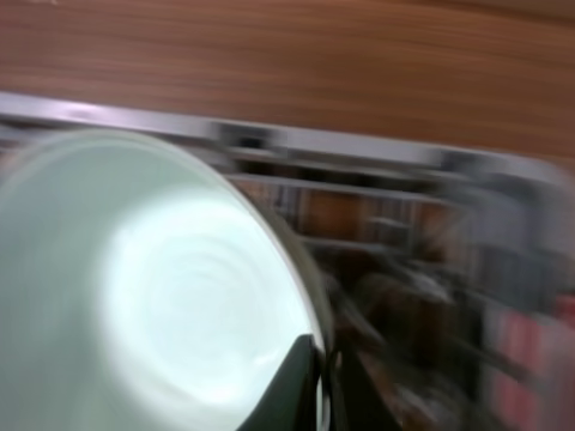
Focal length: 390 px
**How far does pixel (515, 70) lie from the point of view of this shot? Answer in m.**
0.254 m

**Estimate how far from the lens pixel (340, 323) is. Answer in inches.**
10.0 in

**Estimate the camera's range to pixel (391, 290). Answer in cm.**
24.8 cm

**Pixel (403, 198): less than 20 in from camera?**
yes

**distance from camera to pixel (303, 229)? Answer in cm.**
25.4 cm

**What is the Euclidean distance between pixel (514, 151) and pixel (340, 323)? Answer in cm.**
16.7 cm

